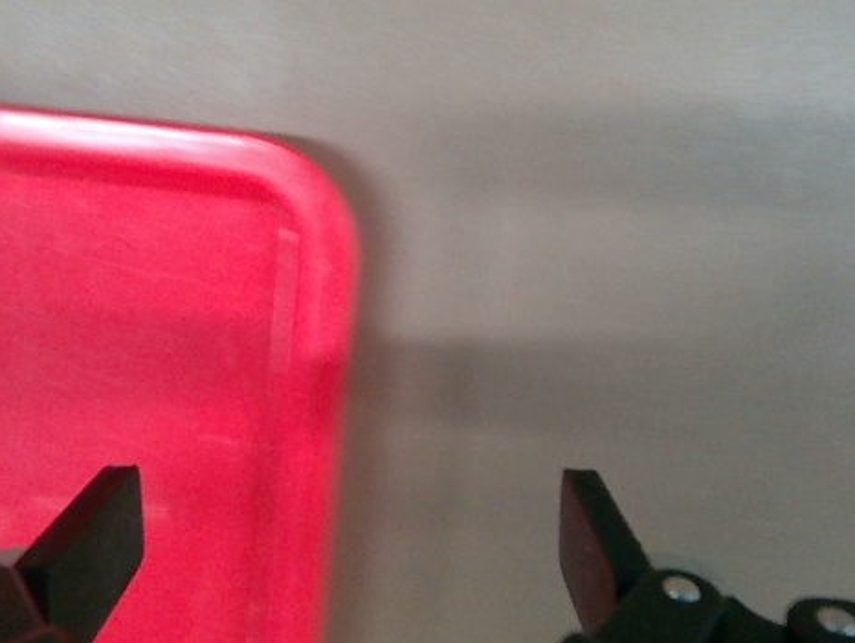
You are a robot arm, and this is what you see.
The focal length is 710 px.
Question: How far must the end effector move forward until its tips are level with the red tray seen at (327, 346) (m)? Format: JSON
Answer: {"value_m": 0.065}

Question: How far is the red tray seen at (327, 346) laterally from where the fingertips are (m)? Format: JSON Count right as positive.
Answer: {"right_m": -0.012}

